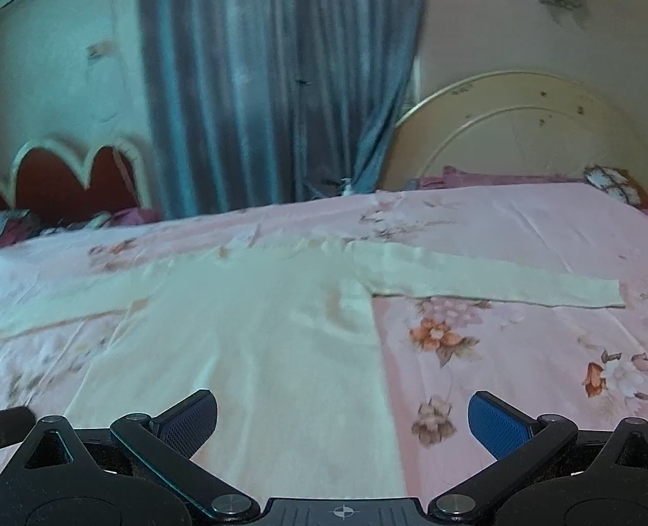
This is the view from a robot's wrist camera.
(1) What's the depth to the spot at pixel <84, 407> in cm? Answer in a sentence.
Solution: From the viewpoint of this photo, the spot at pixel <84, 407> is 35.6 centimeters away.
(2) How far into the scene is the spot at pixel <433, 123>, counting from the camera in cm? Answer in a sentence.
Solution: The camera sees the spot at pixel <433, 123> at a depth of 179.8 centimeters.
(3) Which sits in front relative to the camera, the spot at pixel <371, 495> or the spot at pixel <497, 142>? Answer in a sentence.
Solution: Of the spot at pixel <371, 495> and the spot at pixel <497, 142>, the camera is closer to the spot at pixel <371, 495>.
(4) Any idea how far the spot at pixel <497, 142> is from the spot at pixel <84, 407> in cm? Answer in a sentence.
Solution: From the spot at pixel <497, 142> to the spot at pixel <84, 407> it is 206.5 centimeters.
(5) Which has the lower depth value, the spot at pixel <335, 301> or the spot at pixel <417, 143>? Answer in a sentence.
Solution: Comparing the spot at pixel <335, 301> and the spot at pixel <417, 143>, the smaller distance from the camera belongs to the spot at pixel <335, 301>.
(6) i need the depth for the spot at pixel <457, 232>
Answer in cm. Answer in a sentence.
Solution: From the lens, the spot at pixel <457, 232> is about 68.8 centimeters away.
